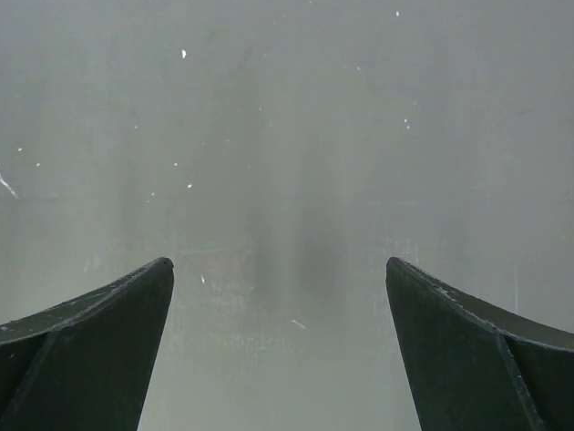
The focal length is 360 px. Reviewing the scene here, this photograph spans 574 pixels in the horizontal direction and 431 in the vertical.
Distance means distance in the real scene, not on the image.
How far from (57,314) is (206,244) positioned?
0.183m

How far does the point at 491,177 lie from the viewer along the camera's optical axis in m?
0.253

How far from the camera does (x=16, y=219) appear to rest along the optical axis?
0.287 meters

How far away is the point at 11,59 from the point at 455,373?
387mm

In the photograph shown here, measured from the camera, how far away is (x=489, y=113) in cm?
25.7

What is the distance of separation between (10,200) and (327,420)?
303 millimetres

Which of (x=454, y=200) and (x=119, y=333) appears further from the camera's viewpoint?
(x=454, y=200)

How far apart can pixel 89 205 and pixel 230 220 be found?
11.6cm

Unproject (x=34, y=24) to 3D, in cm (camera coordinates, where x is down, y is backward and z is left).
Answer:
(-16.2, -30.1, 21.5)

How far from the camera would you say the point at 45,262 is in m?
0.282

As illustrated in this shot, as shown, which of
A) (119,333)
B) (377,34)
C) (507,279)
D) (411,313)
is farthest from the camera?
(377,34)

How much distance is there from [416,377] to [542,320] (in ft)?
0.604

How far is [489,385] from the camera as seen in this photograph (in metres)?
0.075

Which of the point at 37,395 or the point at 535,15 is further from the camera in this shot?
the point at 535,15

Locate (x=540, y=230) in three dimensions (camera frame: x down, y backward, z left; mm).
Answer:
(10, -247, -178)

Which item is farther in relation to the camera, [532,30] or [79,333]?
[532,30]

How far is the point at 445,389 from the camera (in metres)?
0.096

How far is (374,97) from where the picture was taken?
26.7 centimetres

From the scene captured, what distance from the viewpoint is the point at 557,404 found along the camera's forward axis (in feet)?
0.193

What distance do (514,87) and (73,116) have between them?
0.342m

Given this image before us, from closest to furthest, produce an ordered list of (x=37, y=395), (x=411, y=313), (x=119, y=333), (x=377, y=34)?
1. (x=37, y=395)
2. (x=119, y=333)
3. (x=411, y=313)
4. (x=377, y=34)

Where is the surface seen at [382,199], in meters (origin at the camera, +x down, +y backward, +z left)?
(-0.012, -0.260, -0.069)

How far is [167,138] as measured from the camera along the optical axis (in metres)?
0.280
